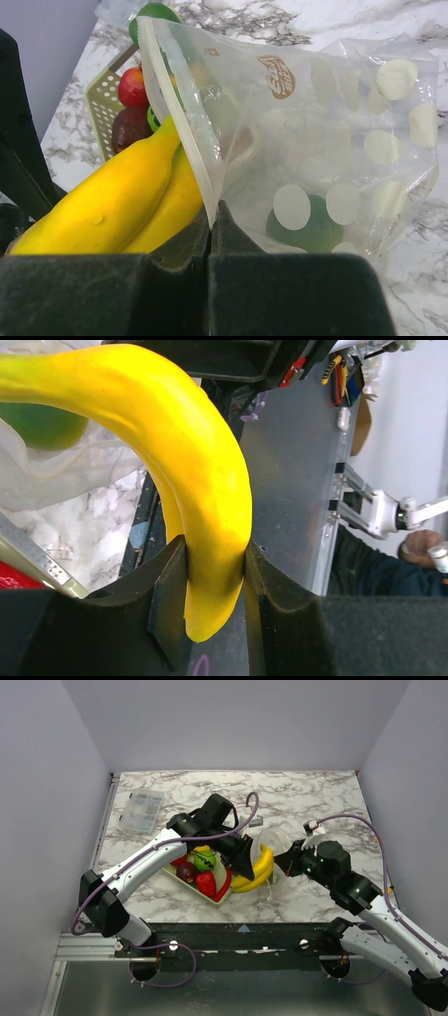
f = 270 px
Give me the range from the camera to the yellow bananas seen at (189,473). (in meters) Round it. 0.10
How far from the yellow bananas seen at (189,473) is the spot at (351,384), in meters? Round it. 0.84
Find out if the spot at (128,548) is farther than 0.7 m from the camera No.
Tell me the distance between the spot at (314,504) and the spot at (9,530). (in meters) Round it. 0.63
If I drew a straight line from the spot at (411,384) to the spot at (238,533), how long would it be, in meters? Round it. 2.73
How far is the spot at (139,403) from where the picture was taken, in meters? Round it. 0.09
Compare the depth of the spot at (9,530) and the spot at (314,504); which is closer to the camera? spot at (9,530)
